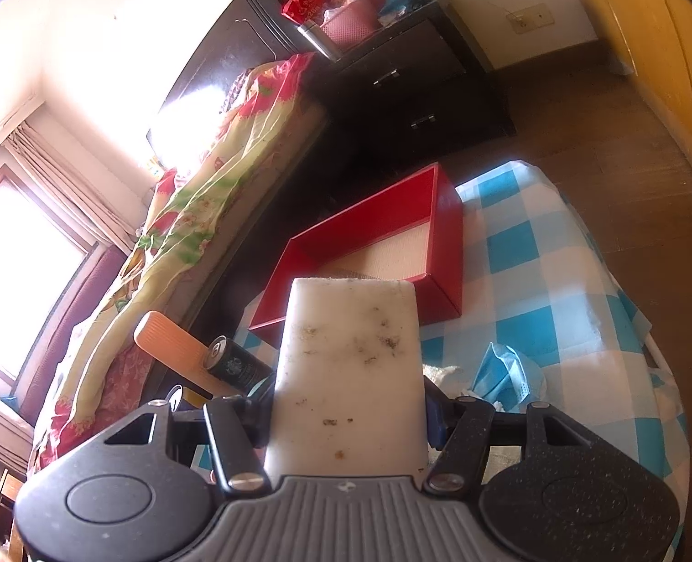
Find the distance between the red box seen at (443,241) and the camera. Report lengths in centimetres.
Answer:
33.5
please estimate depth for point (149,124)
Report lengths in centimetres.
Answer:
193.6
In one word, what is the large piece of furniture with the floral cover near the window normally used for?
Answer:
Sleeping
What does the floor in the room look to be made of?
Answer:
Dark brown wood
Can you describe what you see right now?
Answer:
My gripper is holding a stained white block in front of a table with a checked cloth and an open red box, in a room with a bed, a window and dark drawers.
